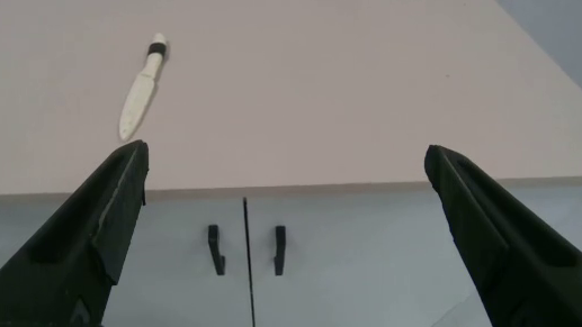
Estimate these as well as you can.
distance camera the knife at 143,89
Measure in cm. I'd estimate 42.5 centimeters.
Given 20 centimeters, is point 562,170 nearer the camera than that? No
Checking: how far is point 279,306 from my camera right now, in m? Around 0.671 meters.
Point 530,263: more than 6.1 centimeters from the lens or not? Yes
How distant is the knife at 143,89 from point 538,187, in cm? About 44.7 centimeters, straight-line.
